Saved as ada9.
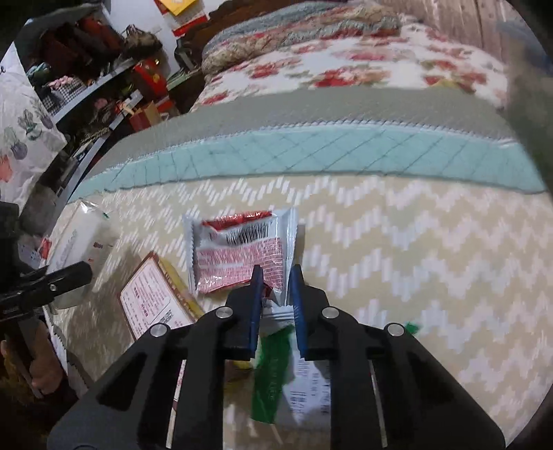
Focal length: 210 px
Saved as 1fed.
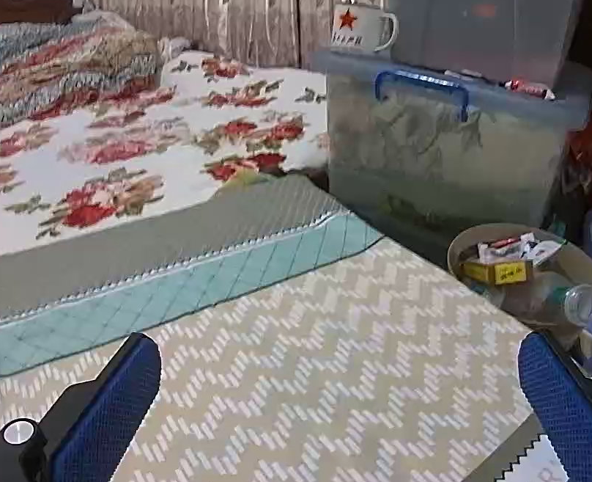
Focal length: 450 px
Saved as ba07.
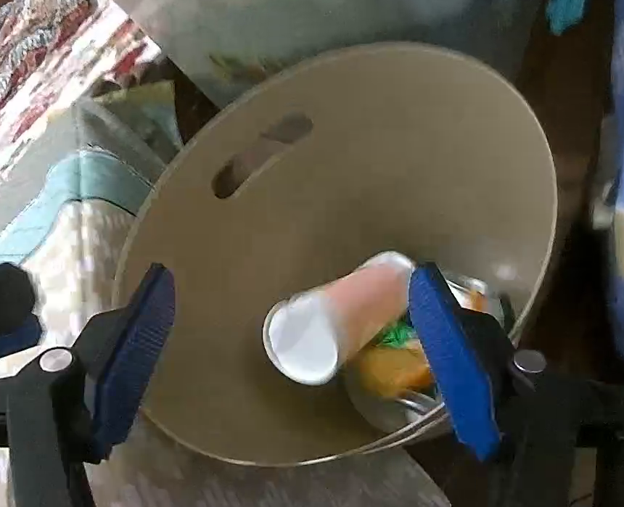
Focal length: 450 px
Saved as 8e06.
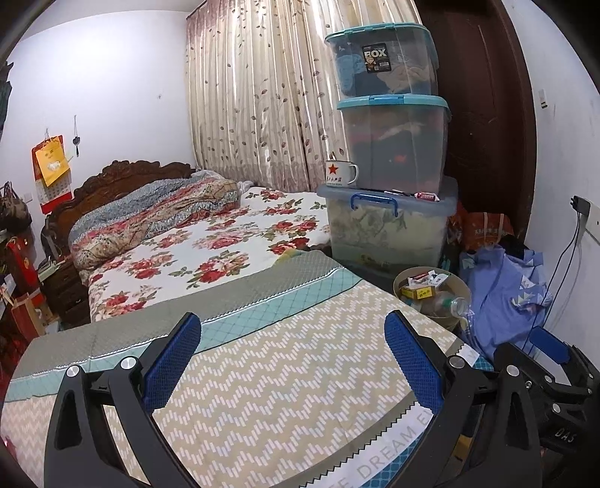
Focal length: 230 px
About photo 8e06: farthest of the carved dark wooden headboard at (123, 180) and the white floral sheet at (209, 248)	The carved dark wooden headboard
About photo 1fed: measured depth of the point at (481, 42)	24.1 inches
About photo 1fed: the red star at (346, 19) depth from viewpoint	26.2 inches
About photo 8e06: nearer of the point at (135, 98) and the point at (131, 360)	The point at (131, 360)
